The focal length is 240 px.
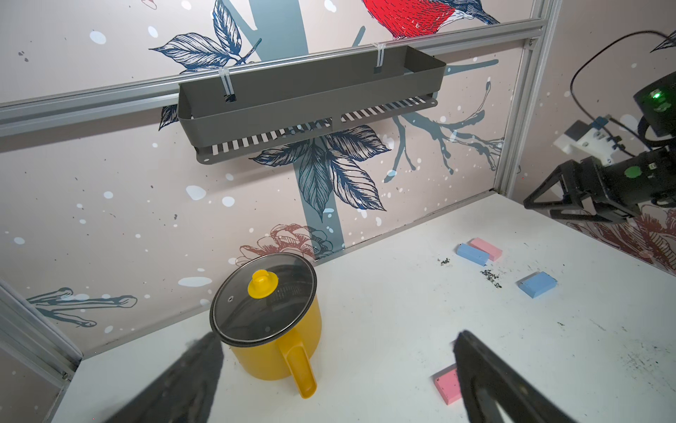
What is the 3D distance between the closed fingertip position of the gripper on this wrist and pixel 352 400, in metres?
0.345

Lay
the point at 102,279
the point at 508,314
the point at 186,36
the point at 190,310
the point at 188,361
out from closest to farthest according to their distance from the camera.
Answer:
the point at 188,361
the point at 186,36
the point at 508,314
the point at 102,279
the point at 190,310

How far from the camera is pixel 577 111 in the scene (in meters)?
0.560

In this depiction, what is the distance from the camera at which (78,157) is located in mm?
381

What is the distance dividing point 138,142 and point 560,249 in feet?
2.885

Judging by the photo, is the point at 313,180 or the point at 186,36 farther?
the point at 313,180

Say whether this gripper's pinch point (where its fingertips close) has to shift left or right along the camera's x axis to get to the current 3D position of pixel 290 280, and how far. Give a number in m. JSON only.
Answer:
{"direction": "left", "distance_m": 0.077}

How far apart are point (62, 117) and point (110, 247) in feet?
0.752

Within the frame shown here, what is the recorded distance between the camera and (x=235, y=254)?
1.823ft

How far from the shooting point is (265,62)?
39.2 cm

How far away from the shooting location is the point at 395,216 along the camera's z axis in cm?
69.8

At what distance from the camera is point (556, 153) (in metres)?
0.629

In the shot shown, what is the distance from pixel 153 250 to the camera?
48.3 centimetres

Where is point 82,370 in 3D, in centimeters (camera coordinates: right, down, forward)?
(-48.6, 29.3, 45.3)

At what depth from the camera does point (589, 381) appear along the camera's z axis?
1.112ft

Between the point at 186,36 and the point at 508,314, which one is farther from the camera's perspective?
the point at 508,314

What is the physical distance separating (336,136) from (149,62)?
34.3cm

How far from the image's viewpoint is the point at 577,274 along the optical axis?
48.2 centimetres

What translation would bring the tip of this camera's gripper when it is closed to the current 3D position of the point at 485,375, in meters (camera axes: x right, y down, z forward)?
(0.048, 0.001, -0.019)

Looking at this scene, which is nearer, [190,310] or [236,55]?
[236,55]

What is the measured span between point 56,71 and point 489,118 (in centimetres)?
89.9

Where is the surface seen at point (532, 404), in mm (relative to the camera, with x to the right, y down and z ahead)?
(51, 48, 61)

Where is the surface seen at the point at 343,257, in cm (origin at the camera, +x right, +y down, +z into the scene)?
(1.7, 12.2, 60.6)

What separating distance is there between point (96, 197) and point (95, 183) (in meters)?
0.026

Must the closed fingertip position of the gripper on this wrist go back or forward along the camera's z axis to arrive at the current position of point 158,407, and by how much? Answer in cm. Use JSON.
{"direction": "back", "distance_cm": 3.3}

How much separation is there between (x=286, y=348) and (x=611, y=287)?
1.978ft

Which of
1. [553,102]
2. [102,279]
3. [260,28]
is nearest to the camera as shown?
[260,28]
